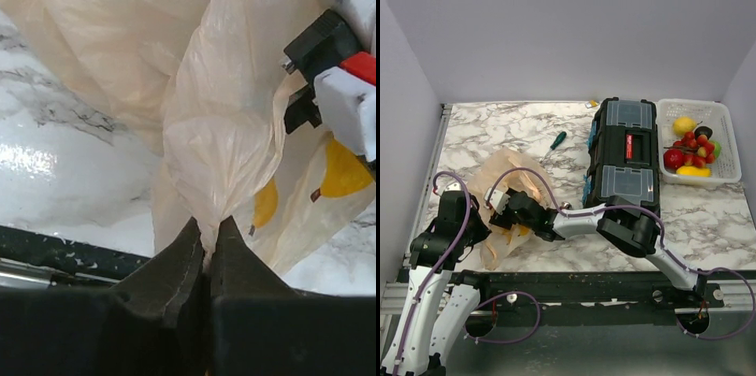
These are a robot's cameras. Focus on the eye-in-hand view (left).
The camera is separated from the bag located at (x=217, y=118) by 12.9 centimetres.
The camera is separated from the surface at (x=38, y=244) by 29.0 centimetres.
The camera is separated from the surface at (x=351, y=94) by 10.4 centimetres.
The camera is separated from the surface at (x=149, y=98) by 23.3 centimetres.
The camera is separated from the surface at (x=292, y=192) by 22.2 centimetres.
The camera is separated from the surface at (x=239, y=326) by 3.1 centimetres.
The distance from the bag located at (x=217, y=118) to the surface at (x=239, y=326) is 10.3 centimetres.
The distance between the lens and the surface at (x=122, y=208) is 29.2 centimetres.
